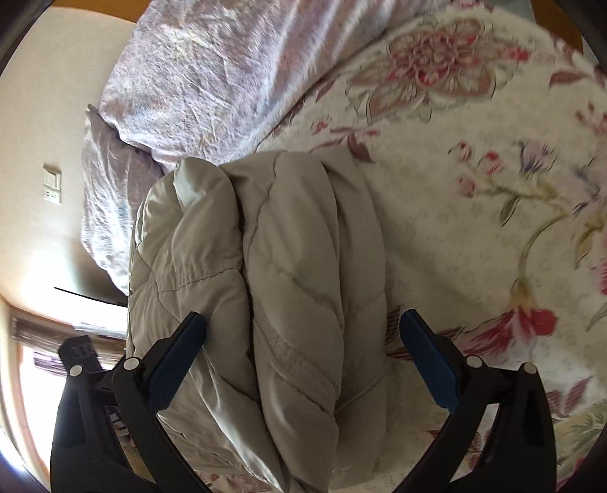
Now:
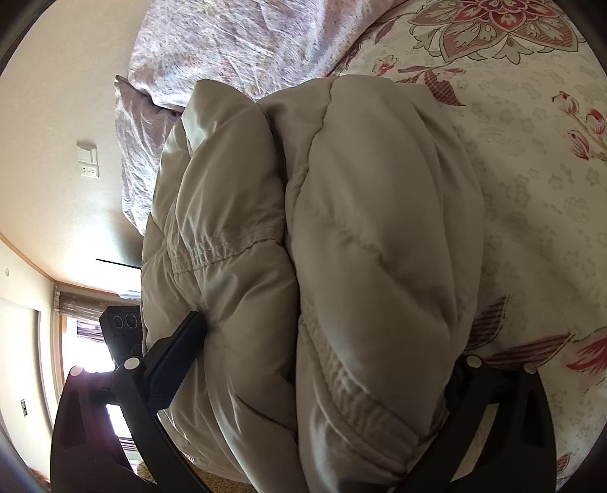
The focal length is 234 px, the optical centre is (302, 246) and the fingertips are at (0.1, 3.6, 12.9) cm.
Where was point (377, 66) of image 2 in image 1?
[314, 124]
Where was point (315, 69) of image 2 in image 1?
[264, 122]
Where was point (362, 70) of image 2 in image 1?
[302, 127]
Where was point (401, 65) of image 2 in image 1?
[333, 125]
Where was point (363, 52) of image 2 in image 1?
[305, 109]
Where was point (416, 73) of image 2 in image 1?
[342, 134]
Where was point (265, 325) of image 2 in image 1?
[234, 324]
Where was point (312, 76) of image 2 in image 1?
[261, 129]
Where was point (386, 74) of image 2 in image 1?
[320, 134]
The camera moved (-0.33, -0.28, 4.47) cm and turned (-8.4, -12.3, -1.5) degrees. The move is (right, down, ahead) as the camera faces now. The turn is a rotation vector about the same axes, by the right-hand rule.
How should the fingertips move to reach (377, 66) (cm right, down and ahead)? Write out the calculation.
In image 1: (314, 124)
Lens distortion: too large to triangulate
Depth ≈ 15.2 cm
Right of the camera ≈ 6.6 cm
Down from the camera ≈ -15.8 cm
Offset = (right, down, depth) - fingertips = (6.6, -15.8, 15.2) - (0.1, 3.6, 12.9) = (6.5, -19.4, 2.3) cm
Between the fingers? no
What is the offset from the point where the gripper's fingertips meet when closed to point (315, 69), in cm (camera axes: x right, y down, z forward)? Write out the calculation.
In image 1: (264, 122)
Lens distortion: too large to triangulate
Depth ≈ 21.2 cm
Right of the camera ≈ 1.4 cm
Down from the camera ≈ -20.5 cm
Offset = (right, down, depth) - fingertips = (1.4, -20.5, 21.2) - (0.1, 3.6, 12.9) = (1.3, -24.1, 8.3) cm
Between the fingers? no
